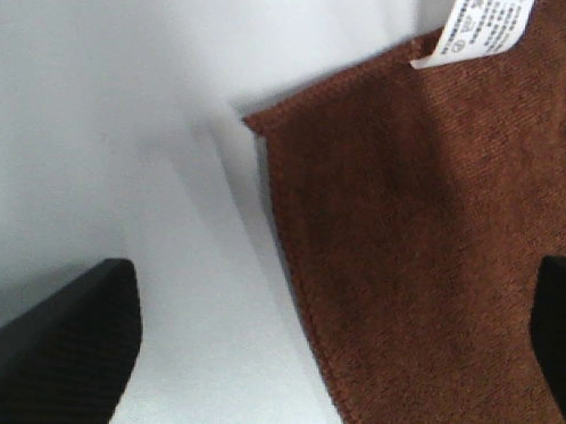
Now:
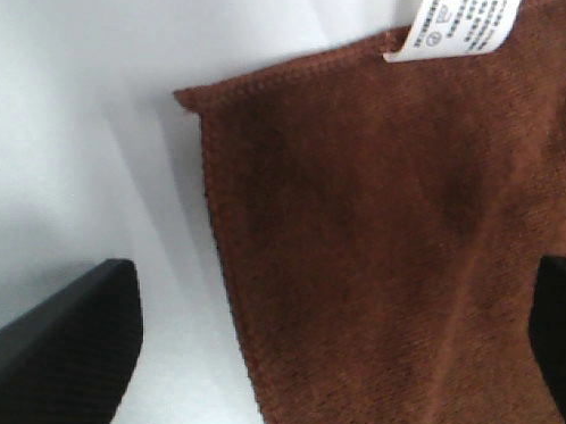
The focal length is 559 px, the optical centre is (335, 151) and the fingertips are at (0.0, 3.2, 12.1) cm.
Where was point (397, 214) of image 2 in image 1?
[434, 207]
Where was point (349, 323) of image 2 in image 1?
[401, 312]
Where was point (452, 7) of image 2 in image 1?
[476, 17]
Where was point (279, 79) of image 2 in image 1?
[323, 94]
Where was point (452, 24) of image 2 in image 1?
[475, 32]
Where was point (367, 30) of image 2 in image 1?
[392, 39]
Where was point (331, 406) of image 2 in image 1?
[393, 391]
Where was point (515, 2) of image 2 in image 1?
[527, 8]
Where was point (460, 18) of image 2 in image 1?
[482, 26]
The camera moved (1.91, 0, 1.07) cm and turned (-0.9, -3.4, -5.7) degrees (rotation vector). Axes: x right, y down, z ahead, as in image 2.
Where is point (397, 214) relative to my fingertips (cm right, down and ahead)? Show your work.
Match in image 1: (434, 207)
Lens distortion: small
Corrected for the turn = (434, 207) rotated by (0.9, 3.4, 5.7) degrees = (463, 210)
Disparity in x = 463 - 397 = 66 px
Pixels from centre = 463 - 335 = 128 px
Depth = (focal length * move right - pixels from centre * move ahead) / disparity = (559 * 1.91 - 128 * 1.07) / 66 = (1067.69 - 136.96) / 66 = 930.73 / 66 = 14.1 cm
Right of the camera = (x - centre x) * depth / focal length = (397 - 335) * 14.1 / 559 = 1.6 cm
Down from the camera = (y - centre y) * depth / focal length = (214 - 151) * 14.1 / 559 = 1.6 cm
Offset = (right, down, depth) - fingertips = (1.6, 1.6, 14.1) - (0.0, 3.2, 12.1) = (1.6, -1.6, 2.0) cm
If I closed now, would that point be between the fingertips? no
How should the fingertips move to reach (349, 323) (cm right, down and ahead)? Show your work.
Match in image 1: (401, 312)
Lens distortion: small
Corrected for the turn = (401, 312) rotated by (0.9, 3.4, 5.7) degrees = (418, 311)
Disparity in x = 418 - 349 = 69 px
Pixels from centre = 418 - 335 = 83 px
Depth = (focal length * move right - pixels from centre * move ahead) / disparity = (559 * 1.91 - 83 * 1.07) / 69 = (1067.69 - 88.81) / 69 = 978.88 / 69 = 14.2 cm
Right of the camera = (x - centre x) * depth / focal length = (349 - 335) * 14.2 / 559 = 0.4 cm
Down from the camera = (y - centre y) * depth / focal length = (323 - 151) * 14.2 / 559 = 4.4 cm
Offset = (right, down, depth) - fingertips = (0.4, 4.4, 14.2) - (0.0, 3.2, 12.1) = (0.4, 1.2, 2.1) cm
If I closed now, would that point be between the fingertips? no
